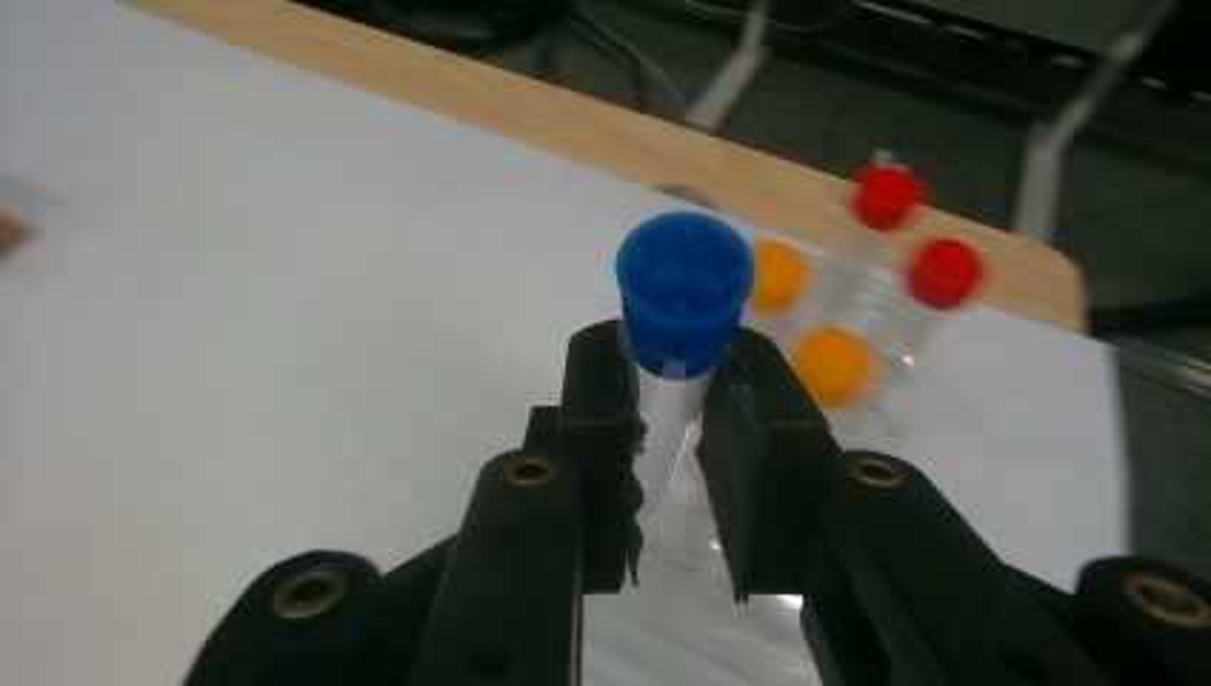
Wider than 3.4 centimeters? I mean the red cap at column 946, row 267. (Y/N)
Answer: N
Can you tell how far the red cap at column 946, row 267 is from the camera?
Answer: 17.8 centimeters
